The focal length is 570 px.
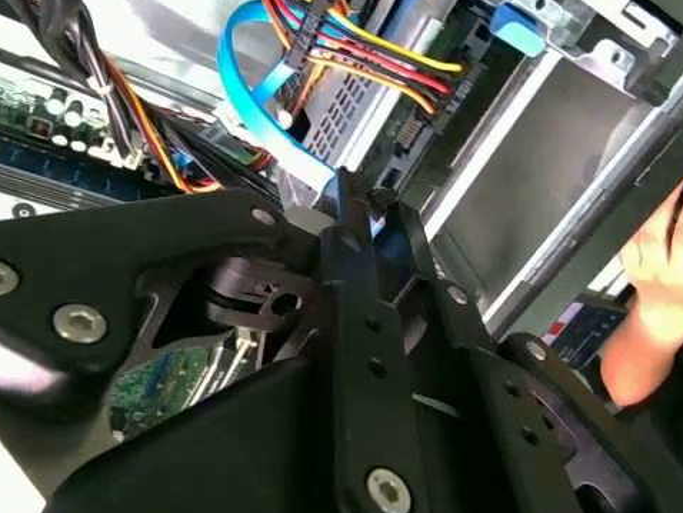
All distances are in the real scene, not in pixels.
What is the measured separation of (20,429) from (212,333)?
0.141 feet

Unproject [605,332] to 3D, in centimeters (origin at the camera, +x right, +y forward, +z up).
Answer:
(24.2, 52.3, -7.0)

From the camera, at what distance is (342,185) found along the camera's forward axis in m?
0.153

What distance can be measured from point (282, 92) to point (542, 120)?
0.121 meters

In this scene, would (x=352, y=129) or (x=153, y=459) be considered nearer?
(x=153, y=459)

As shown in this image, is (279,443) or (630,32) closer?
(279,443)

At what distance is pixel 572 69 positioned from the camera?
249 millimetres

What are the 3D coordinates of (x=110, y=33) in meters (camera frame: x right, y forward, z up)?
(-0.119, 0.287, 0.115)

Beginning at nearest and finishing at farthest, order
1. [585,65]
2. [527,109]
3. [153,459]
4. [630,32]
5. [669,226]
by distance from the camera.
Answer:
[153,459] → [630,32] → [585,65] → [527,109] → [669,226]

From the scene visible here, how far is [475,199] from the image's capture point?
0.291m

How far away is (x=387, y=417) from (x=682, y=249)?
42.2 cm

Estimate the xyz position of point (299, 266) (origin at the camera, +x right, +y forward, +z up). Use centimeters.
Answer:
(-0.9, 11.6, -0.2)

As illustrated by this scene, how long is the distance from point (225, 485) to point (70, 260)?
0.038 metres

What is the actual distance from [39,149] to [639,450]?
0.953ft

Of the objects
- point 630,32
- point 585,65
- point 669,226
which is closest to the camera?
point 630,32

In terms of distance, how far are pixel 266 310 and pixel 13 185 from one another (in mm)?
239

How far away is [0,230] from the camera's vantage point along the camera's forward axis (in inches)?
3.03

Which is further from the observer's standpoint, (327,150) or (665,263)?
(665,263)

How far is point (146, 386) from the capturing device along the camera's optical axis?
1.354 feet

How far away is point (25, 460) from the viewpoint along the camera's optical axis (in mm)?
65

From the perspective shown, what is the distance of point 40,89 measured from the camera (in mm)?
281

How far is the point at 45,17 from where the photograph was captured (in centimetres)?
18.5

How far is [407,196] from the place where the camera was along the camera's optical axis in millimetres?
202
